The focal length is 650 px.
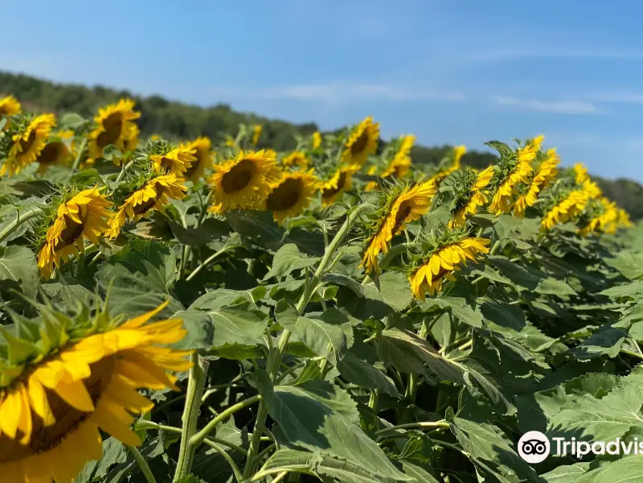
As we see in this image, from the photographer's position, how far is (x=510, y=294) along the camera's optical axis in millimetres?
3230

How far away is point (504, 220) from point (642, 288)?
0.63 metres

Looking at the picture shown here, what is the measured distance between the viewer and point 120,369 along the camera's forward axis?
1.04 m

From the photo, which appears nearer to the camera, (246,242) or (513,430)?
(513,430)

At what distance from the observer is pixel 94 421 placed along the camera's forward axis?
105cm

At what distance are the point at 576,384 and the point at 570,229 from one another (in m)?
1.82

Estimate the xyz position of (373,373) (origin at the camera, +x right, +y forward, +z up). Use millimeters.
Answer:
(140, 1746, -354)

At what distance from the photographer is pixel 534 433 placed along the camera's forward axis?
6.74ft

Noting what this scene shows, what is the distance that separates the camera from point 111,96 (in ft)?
91.0

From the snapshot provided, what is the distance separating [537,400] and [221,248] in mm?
1400

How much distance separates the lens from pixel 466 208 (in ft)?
7.24

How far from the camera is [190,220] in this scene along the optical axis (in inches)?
125

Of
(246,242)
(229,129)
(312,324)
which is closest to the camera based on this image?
(312,324)

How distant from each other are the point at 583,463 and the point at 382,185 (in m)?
1.03

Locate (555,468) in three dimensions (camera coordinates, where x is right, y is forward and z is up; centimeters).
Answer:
(75, 205, -72)

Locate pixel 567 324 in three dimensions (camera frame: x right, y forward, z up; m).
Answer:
(1.33, 3.48, -0.45)

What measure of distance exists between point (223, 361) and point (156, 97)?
102ft

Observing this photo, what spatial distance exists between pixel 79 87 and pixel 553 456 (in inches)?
1193

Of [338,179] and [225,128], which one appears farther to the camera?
[225,128]

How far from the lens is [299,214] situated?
3566 millimetres

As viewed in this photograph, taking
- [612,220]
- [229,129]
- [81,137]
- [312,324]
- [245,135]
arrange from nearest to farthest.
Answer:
[312,324] < [81,137] < [245,135] < [612,220] < [229,129]

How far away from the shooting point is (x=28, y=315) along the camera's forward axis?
5.81 ft

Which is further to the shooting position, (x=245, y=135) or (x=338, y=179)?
(x=245, y=135)
